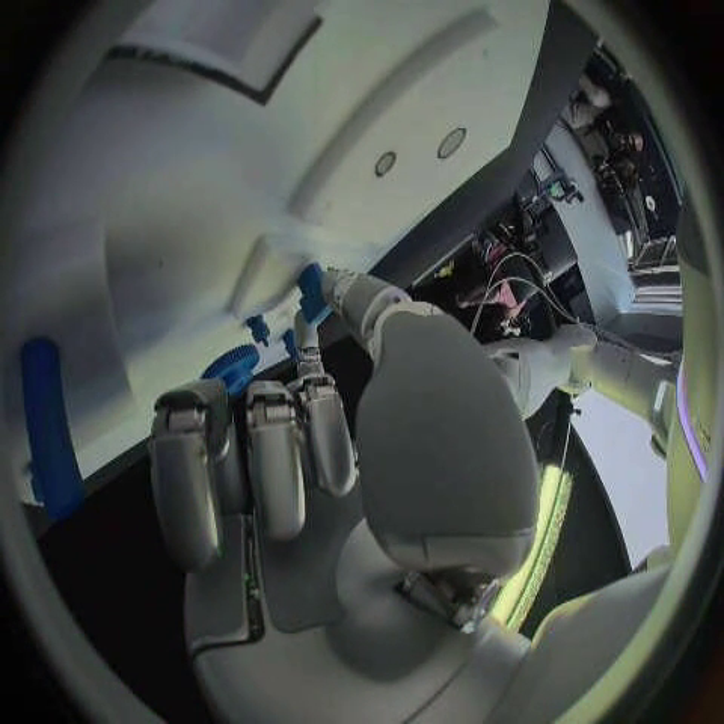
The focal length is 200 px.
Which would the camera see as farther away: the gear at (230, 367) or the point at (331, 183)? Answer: gear at (230, 367)
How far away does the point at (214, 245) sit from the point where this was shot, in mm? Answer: 66
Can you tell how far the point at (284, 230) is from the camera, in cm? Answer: 8.7
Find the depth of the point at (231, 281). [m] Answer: 0.092
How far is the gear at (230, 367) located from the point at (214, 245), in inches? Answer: 4.4
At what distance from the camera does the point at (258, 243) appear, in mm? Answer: 84
